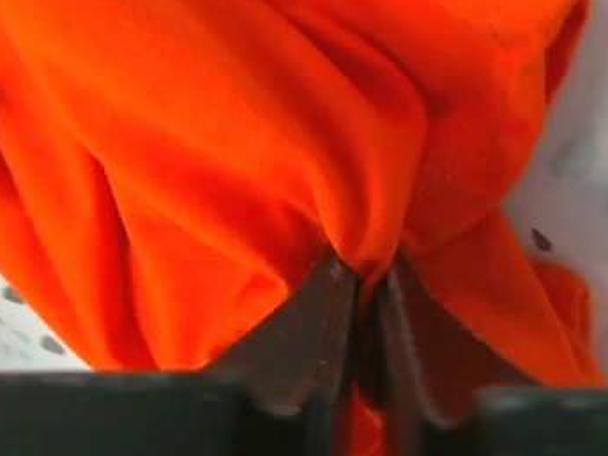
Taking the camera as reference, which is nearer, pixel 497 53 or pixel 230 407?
pixel 230 407

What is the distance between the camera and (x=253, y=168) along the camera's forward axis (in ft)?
0.478

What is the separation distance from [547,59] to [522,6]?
0.013 m

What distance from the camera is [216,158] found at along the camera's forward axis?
0.150 meters

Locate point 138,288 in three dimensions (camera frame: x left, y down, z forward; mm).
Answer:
(47, 17, 207)

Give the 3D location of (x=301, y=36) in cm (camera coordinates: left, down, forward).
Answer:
(0.1, -4.1, 14.8)

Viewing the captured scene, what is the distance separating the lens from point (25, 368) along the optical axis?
0.401 metres

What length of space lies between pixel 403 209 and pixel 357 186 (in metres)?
0.010

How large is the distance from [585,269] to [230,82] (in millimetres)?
88

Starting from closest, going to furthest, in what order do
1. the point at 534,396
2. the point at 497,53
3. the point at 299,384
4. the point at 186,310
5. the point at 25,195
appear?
the point at 534,396
the point at 299,384
the point at 497,53
the point at 186,310
the point at 25,195

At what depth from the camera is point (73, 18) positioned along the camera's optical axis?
0.148 meters

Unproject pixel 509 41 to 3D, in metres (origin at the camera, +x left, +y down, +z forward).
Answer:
(-0.038, -0.035, 0.124)

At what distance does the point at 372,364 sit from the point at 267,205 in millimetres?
47

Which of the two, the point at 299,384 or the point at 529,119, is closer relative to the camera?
the point at 299,384

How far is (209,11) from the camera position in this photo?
147 millimetres

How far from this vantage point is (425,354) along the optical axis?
0.085 m

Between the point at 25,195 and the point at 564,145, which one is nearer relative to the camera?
the point at 564,145

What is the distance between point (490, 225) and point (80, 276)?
0.393ft

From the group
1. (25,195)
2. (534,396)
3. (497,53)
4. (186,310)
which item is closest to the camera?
(534,396)

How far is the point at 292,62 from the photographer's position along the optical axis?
145 millimetres

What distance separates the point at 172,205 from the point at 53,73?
0.128 ft

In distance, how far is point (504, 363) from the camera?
0.265ft

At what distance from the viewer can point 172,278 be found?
0.613ft
